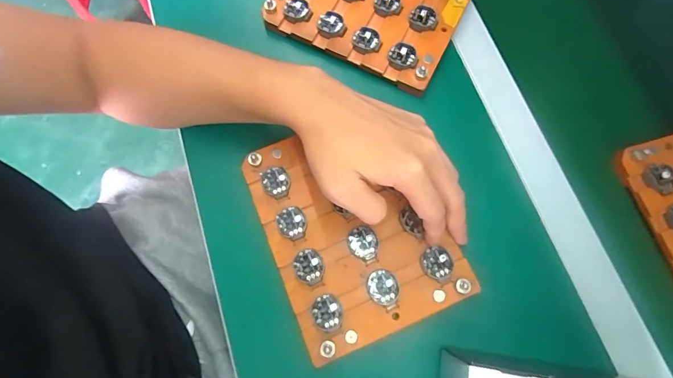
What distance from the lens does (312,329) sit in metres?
0.320

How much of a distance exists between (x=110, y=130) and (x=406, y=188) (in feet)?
4.166

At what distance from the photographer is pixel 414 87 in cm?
37.5

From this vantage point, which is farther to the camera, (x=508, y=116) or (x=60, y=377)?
(x=508, y=116)

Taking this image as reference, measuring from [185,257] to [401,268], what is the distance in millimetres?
251

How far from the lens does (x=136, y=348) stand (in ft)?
1.102

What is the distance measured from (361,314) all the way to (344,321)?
1.5 cm

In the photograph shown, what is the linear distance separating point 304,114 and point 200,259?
0.249 m

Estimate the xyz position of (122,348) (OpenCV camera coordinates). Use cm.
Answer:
(-17.3, 12.8, 32.4)

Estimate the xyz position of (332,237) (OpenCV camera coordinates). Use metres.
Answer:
(-0.004, 0.041, 0.339)

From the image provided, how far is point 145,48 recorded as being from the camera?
0.336 metres

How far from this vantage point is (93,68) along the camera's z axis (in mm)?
334

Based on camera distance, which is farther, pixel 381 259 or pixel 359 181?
pixel 381 259

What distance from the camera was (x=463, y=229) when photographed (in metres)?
0.329

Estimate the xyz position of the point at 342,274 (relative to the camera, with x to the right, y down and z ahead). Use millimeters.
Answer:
(5, 71, 332)

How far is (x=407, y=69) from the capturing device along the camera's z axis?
377 mm

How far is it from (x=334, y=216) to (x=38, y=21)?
29.8cm

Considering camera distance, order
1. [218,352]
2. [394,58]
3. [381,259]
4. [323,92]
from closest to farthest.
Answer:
[323,92] → [381,259] → [394,58] → [218,352]

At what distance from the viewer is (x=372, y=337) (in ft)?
1.045

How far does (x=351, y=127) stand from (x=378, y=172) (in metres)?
0.039

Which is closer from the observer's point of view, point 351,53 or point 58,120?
point 351,53

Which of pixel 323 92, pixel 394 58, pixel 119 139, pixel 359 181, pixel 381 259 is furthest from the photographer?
pixel 119 139

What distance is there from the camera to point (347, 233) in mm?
339
